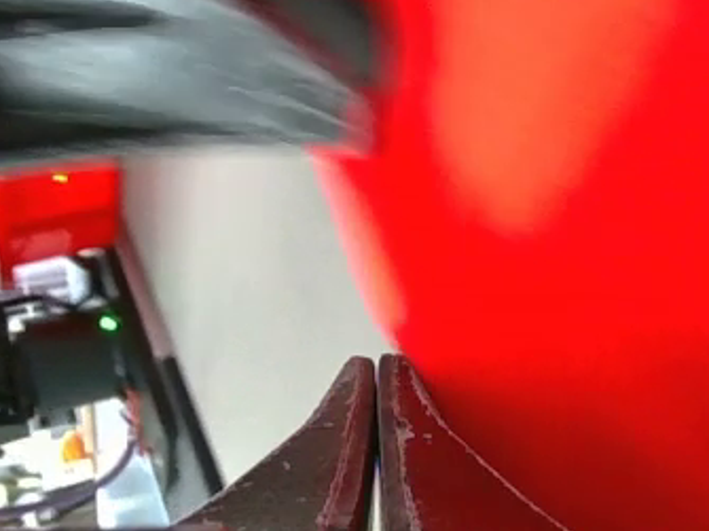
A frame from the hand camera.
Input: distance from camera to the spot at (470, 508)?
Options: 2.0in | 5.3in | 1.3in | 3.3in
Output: 3.3in
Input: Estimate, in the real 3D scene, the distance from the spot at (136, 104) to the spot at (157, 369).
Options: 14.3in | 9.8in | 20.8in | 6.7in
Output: 14.3in
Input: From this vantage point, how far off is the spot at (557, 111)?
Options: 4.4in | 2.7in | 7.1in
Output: 4.4in
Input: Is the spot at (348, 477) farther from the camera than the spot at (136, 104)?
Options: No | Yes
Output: No
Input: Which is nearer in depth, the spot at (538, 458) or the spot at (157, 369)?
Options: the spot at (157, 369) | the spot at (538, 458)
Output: the spot at (538, 458)
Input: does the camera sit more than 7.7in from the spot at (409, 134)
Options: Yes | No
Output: No
